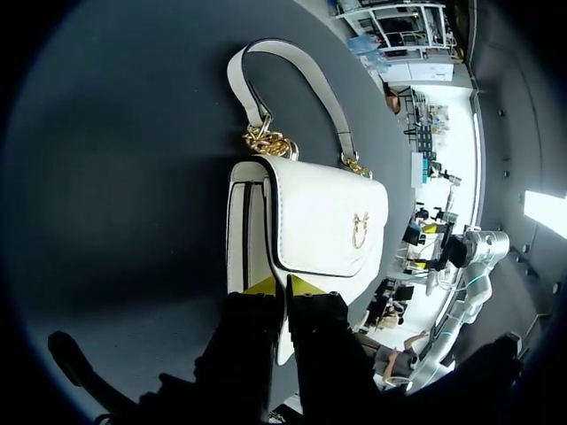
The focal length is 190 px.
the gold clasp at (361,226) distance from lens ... 166 mm.
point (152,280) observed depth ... 88 mm.
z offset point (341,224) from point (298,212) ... 33 mm.
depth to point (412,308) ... 3491 mm.
